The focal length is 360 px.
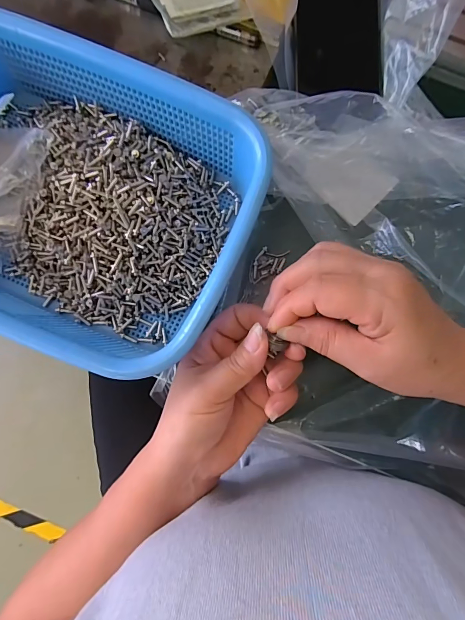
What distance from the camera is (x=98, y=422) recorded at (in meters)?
0.555

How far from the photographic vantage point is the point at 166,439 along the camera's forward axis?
250 mm

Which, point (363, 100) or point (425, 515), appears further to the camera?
point (363, 100)

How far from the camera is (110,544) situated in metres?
0.265

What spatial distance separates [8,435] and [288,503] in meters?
1.094

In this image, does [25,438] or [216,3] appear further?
[25,438]

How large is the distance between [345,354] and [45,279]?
0.243 m

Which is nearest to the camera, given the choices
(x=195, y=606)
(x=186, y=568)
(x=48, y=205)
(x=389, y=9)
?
(x=195, y=606)

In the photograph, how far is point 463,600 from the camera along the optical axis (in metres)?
0.161

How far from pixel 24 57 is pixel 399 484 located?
42.8 centimetres

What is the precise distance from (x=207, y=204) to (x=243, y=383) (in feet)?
0.520

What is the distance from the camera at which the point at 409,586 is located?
170 millimetres

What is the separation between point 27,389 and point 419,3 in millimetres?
1190

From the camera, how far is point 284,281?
0.763 feet

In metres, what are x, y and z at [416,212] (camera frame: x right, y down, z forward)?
(0.151, -0.080, 0.292)

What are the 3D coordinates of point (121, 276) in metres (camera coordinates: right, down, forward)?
(-0.086, -0.026, 0.289)

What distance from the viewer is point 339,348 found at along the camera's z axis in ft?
0.716

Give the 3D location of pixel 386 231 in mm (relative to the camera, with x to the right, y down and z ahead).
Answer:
(126, -64, 291)

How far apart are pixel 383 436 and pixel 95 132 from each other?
33.3 centimetres

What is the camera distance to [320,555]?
7.65 inches

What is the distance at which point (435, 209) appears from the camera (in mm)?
284

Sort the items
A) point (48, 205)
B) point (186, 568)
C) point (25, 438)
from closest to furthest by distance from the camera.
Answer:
1. point (186, 568)
2. point (48, 205)
3. point (25, 438)

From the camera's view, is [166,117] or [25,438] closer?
[166,117]
